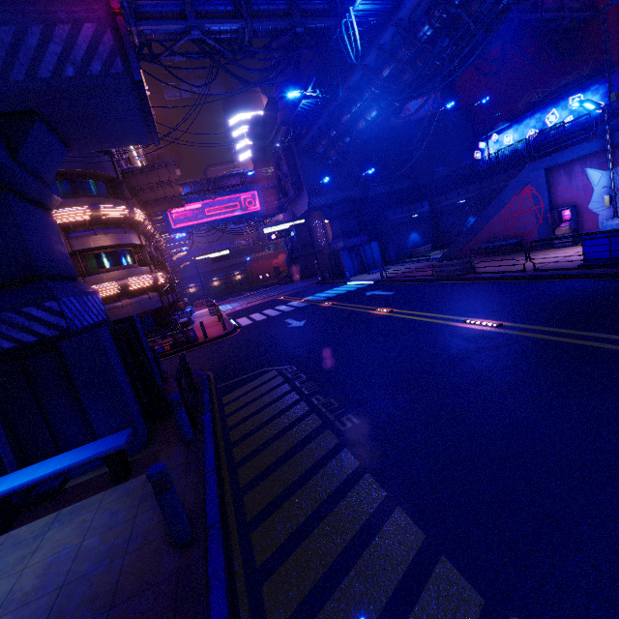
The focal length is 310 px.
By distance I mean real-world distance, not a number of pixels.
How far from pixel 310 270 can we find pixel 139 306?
3097cm

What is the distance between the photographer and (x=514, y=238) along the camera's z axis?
746 inches

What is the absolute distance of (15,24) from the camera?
525 centimetres

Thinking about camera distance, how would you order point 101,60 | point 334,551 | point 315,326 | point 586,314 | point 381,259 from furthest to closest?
1. point 381,259
2. point 315,326
3. point 586,314
4. point 101,60
5. point 334,551

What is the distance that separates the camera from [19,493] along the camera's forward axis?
222 inches

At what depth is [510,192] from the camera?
18.3 metres

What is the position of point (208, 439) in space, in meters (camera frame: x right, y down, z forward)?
(-2.05, 2.64, 6.28)

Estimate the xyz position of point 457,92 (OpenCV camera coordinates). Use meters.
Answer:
(16.22, -23.72, 33.81)

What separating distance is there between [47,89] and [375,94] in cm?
1763

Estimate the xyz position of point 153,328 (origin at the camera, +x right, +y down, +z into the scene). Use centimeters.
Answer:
(-1122, 135, 2223)

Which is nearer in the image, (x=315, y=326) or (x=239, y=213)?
(x=315, y=326)

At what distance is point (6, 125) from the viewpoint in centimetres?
639

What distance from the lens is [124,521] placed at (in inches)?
179

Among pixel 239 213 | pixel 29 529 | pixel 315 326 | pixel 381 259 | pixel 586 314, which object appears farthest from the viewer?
pixel 239 213

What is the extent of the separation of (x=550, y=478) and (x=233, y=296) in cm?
5267

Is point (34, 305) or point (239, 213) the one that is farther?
point (239, 213)

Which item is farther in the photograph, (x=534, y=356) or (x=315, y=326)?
(x=315, y=326)

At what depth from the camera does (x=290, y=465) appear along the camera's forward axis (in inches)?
200

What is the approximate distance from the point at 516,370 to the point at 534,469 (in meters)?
2.73

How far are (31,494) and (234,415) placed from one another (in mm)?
3880

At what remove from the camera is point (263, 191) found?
46906 millimetres

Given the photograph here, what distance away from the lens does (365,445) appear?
16.7 feet

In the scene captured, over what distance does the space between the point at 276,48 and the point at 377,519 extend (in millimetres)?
21235
